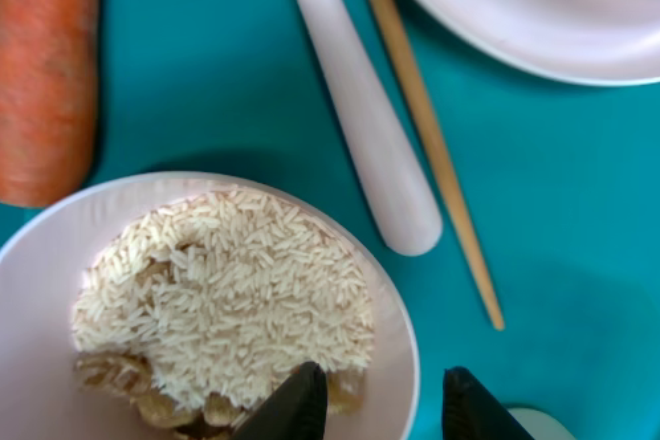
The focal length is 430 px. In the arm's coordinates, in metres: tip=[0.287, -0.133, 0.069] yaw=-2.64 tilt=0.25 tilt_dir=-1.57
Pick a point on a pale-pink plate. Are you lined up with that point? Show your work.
Pale-pink plate: pixel (603, 39)
Going straight down, the gripper lands at: (362, 290)
Gap right in the picture ≈ 0.079 m
Gap up in the picture ≈ 0.084 m
Picture right, in the arm's axes = (cos(yaw), sin(yaw)) = (cos(-2.64), sin(-2.64)) = (-0.877, -0.481)
Picture up, in the arm's axes = (-sin(yaw), cos(yaw)) = (0.481, -0.877)
Move = gap right × picture right + gap up × picture up = 0.079 × (-0.877, -0.481) + 0.084 × (0.481, -0.877) = (-0.029, -0.112) m
Target = tip + move = (0.287, -0.133) + (-0.029, -0.112) = (0.258, -0.245) m
Length of the move = √((-0.029)² + (-0.112)²) = 0.116 m
Lined up (within 0.02 m)? 0.116 ≥ 0.02, so no
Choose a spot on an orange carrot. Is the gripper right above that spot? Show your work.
Orange carrot: pixel (32, 97)
Going straight down, the gripper lands at: (362, 290)
Gap right in the picture ≈ -0.090 m
Gap up in the picture ≈ 0.063 m
Picture right, in the arm's axes = (cos(yaw), sin(yaw)) = (cos(-2.64), sin(-2.64)) = (-0.877, -0.481)
Picture up, in the arm's axes = (-sin(yaw), cos(yaw)) = (0.481, -0.877)
Move = gap right × picture right + gap up × picture up = -0.090 × (-0.877, -0.481) + 0.063 × (0.481, -0.877) = (0.109, -0.012) m
Target = tip + move = (0.287, -0.133) + (0.109, -0.012) = (0.396, -0.145) m
Length of the move = √(0.109² + (-0.012)²) = 0.110 m
Lined up (within 0.02 m)? 0.110 ≥ 0.02, so no
